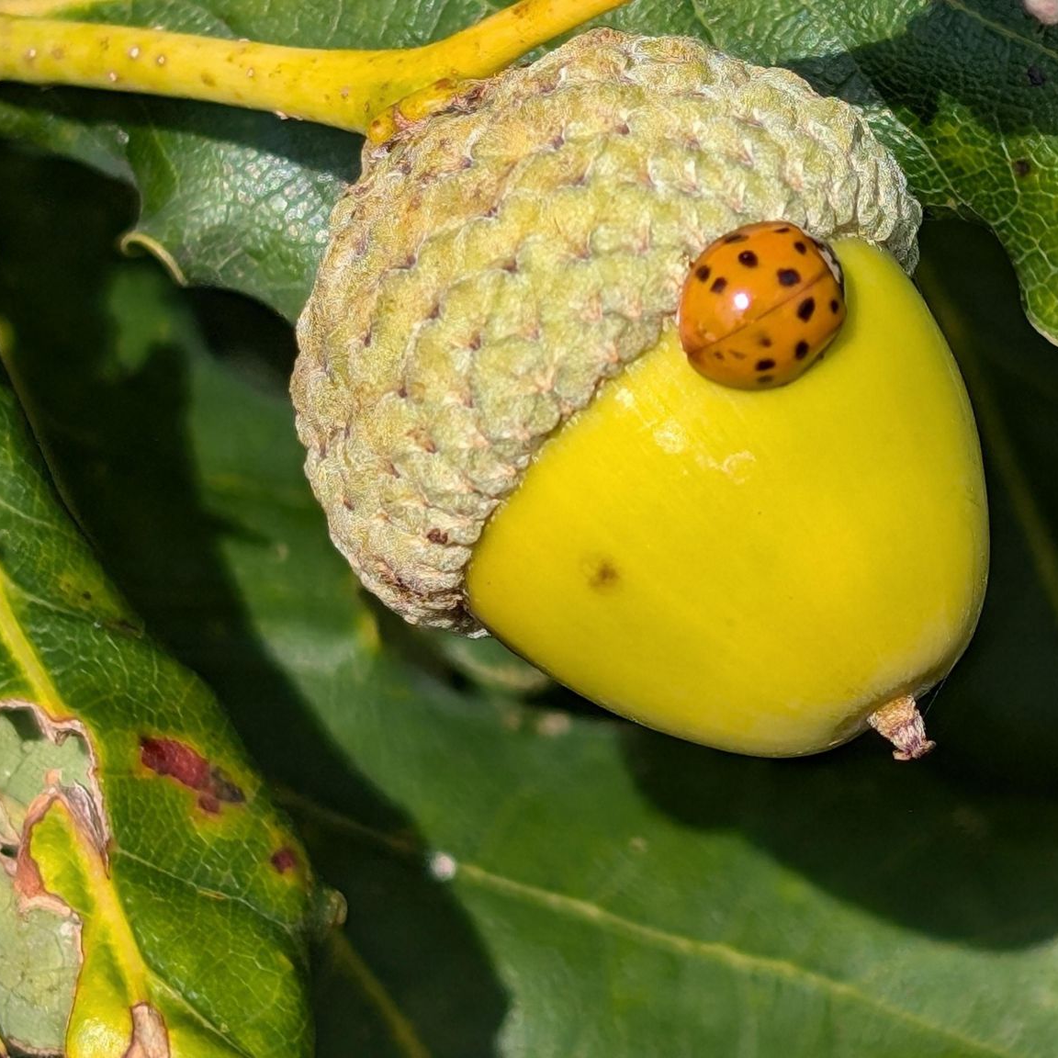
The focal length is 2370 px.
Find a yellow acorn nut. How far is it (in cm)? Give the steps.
Location: (608, 421)
Opposite edges: (399, 109), (924, 748)
Size in the image = √((924 − 399)² + (748 − 109)²) = 827 px
Physical size ≈ 3.0 cm
Depth = focal length × physical size ÷ size in the image = 2370 × 3.0 ÷ 827 = 8.6 cm
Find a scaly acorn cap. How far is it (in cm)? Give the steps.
Location: (540, 277)
Opposite edges: (314, 480), (788, 73)
Size in the image = √((788 − 314)² + (480 − 73)²) = 625 px
Physical size ≈ 2.2 cm
Depth = focal length × physical size ÷ size in the image = 2370 × 2.2 ÷ 625 = 8.3 cm
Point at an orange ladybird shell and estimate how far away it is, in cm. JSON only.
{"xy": [760, 306], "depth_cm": 7.9}
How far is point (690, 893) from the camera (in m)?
0.12
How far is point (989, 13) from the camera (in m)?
0.10
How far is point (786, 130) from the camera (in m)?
0.09
